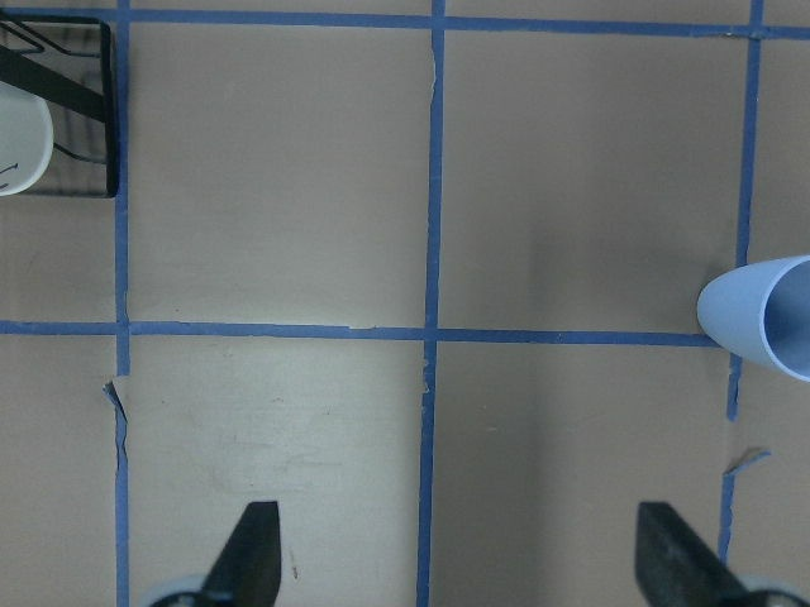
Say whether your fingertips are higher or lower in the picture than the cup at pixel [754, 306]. lower
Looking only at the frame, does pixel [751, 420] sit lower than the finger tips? no
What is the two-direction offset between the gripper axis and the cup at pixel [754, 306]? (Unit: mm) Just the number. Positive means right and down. +200, -34
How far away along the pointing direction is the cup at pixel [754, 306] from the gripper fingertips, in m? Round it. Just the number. 0.21
